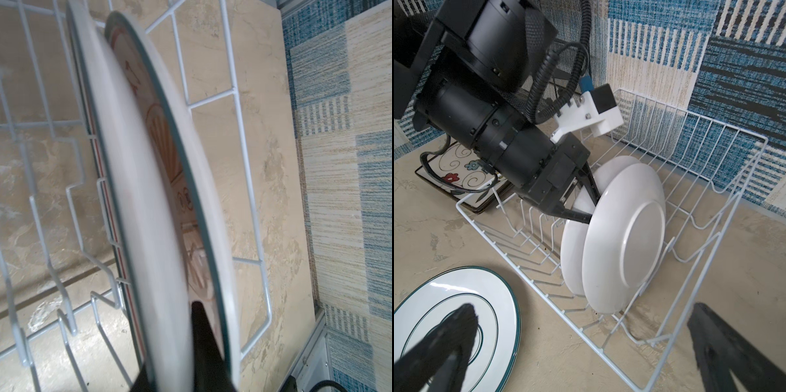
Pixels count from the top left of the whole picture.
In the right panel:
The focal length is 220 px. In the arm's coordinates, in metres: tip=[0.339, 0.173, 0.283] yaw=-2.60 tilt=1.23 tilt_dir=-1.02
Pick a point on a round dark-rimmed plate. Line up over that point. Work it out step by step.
Round dark-rimmed plate: at (491, 306)
Going straight down, the gripper lands at: (589, 385)
Gap right in the image ≈ -0.149 m
Gap up in the image ≈ 0.091 m
Image right, in the arm's axes = (cos(yaw), sin(yaw)) = (cos(-2.60), sin(-2.60)) = (-0.857, -0.516)
Image up, in the arm's axes = (-sin(yaw), cos(yaw)) = (0.516, -0.857)
Move = gap right × image right + gap up × image up = -0.149 × (-0.857, -0.516) + 0.091 × (0.516, -0.857) = (0.175, -0.001) m
Goal = tip + move = (0.339, 0.173) + (0.175, -0.001) = (0.514, 0.172) m
Length of the move = √(0.175² + (-0.001)²) = 0.175 m
Lined up before the move (within 0.02 m)? 0.175 ≥ 0.02, so no
